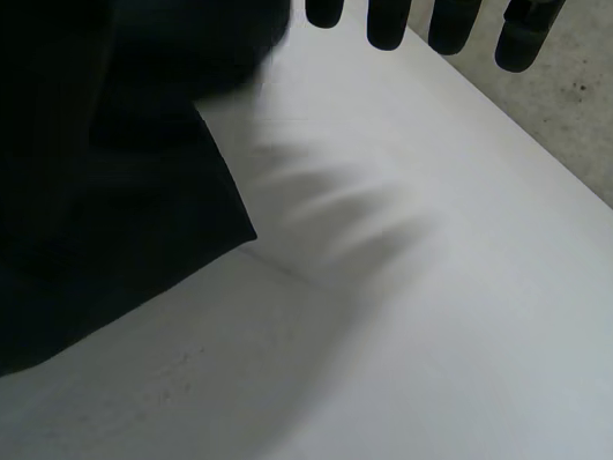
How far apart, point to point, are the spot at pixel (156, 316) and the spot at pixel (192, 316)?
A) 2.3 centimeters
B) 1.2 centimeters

B) 1.2 centimeters

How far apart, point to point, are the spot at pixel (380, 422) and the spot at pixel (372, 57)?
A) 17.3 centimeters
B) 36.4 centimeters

B) 36.4 centimeters

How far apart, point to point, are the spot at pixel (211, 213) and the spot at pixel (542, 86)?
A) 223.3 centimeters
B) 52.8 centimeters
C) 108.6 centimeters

B) 52.8 centimeters

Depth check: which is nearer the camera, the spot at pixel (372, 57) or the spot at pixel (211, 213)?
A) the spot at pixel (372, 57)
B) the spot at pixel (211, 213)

B) the spot at pixel (211, 213)

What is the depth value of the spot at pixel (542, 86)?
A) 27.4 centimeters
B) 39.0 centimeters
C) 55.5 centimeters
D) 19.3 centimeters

C) 55.5 centimeters

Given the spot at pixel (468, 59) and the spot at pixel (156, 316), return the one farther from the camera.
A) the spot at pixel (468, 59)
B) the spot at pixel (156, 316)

A) the spot at pixel (468, 59)

